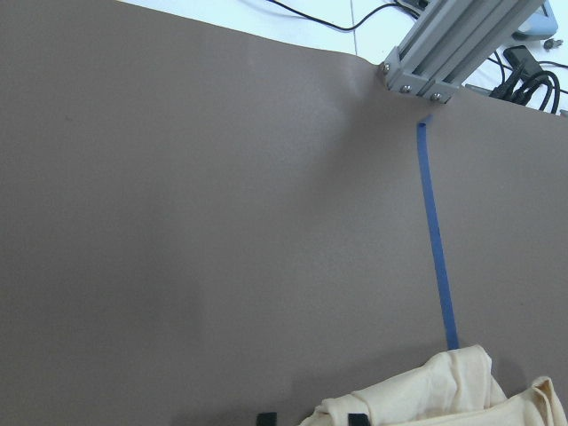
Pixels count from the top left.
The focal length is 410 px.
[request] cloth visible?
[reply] Yes.
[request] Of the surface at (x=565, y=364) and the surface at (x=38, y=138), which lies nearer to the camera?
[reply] surface at (x=38, y=138)
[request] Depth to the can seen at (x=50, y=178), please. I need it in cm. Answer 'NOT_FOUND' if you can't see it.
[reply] NOT_FOUND
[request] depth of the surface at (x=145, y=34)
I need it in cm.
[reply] 32.0
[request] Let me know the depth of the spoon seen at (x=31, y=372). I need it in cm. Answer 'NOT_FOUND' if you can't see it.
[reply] NOT_FOUND
